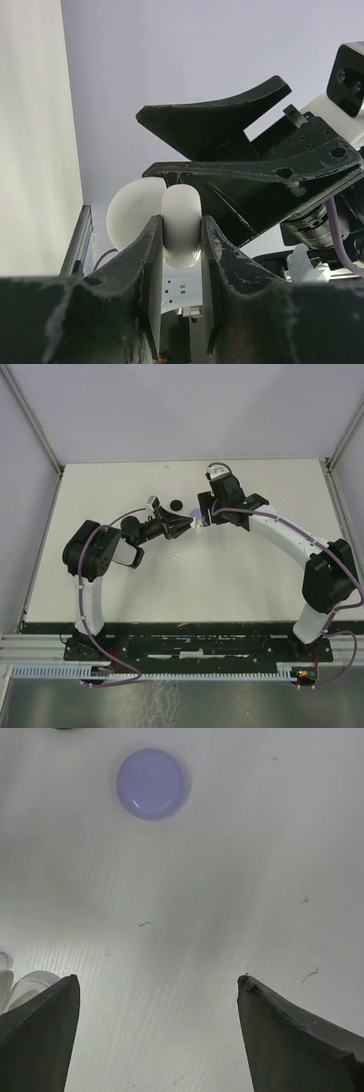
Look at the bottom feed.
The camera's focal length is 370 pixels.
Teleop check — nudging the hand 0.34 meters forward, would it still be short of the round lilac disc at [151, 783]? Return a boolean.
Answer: false
